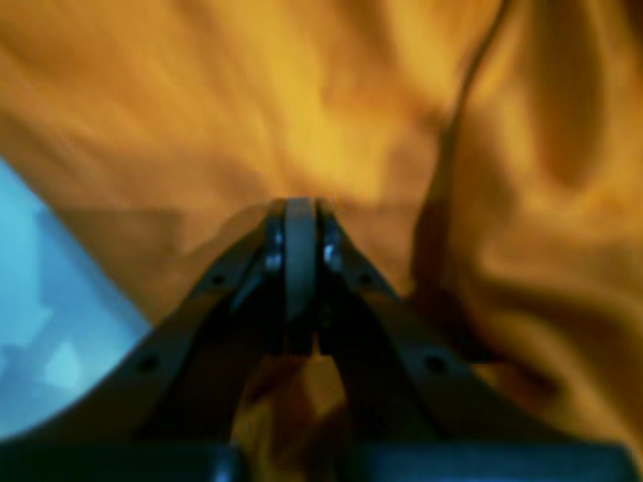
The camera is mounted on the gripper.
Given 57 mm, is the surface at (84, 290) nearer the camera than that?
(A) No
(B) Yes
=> A
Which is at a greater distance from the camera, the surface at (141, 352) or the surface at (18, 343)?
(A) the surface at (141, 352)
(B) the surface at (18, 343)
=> B
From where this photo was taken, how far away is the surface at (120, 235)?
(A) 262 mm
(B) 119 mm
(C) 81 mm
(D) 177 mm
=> B
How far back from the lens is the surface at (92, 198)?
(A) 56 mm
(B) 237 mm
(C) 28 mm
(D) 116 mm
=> D
